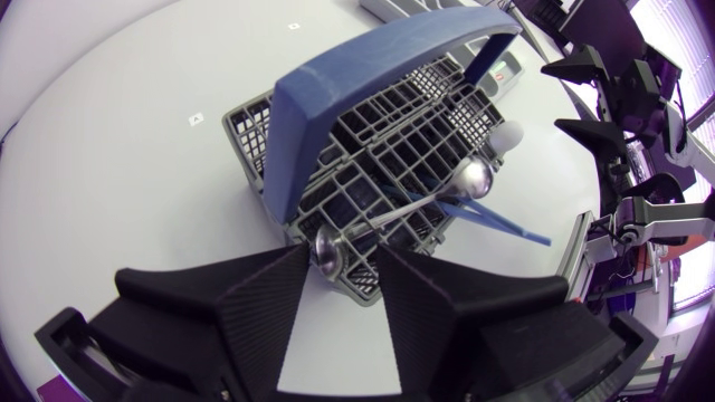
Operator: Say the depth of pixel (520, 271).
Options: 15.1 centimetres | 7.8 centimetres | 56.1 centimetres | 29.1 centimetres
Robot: 29.1 centimetres
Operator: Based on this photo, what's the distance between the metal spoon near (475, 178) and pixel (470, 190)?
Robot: 0.8 centimetres
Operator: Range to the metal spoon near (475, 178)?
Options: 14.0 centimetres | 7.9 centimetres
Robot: 14.0 centimetres
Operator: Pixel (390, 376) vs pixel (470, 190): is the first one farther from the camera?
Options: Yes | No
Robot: Yes
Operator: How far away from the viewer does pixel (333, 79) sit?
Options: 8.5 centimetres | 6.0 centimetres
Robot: 6.0 centimetres
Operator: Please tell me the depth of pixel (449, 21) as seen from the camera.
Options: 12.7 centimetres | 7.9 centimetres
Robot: 7.9 centimetres
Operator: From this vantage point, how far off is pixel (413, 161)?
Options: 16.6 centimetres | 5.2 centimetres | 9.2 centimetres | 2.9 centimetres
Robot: 16.6 centimetres
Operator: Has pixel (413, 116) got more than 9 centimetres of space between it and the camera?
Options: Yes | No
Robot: Yes
